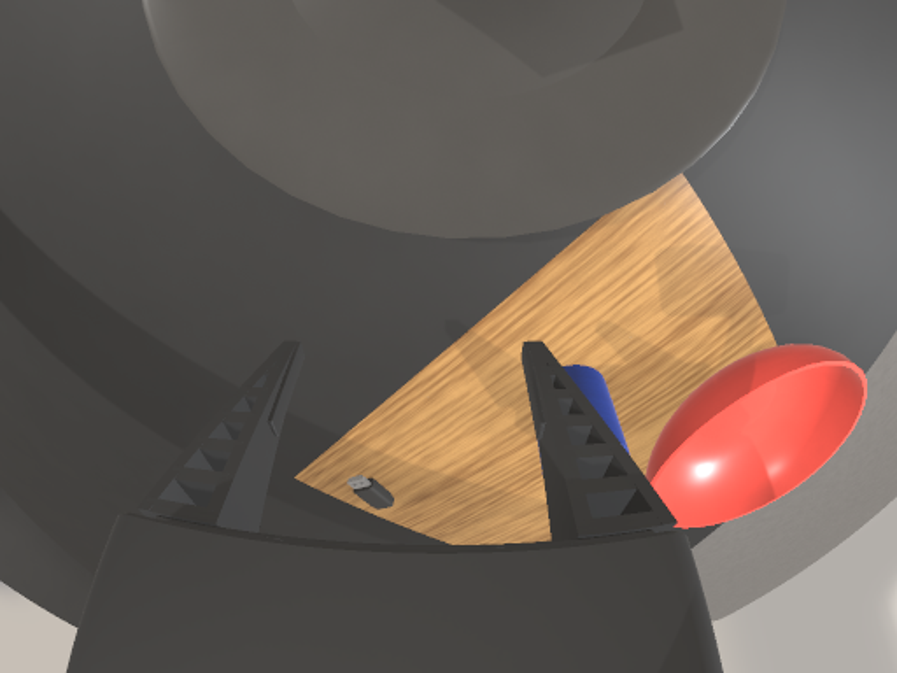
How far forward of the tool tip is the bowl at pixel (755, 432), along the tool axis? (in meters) 0.059
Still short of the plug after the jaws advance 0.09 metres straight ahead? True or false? false
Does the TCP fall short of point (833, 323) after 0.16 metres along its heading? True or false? false
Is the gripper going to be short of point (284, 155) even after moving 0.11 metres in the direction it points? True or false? false
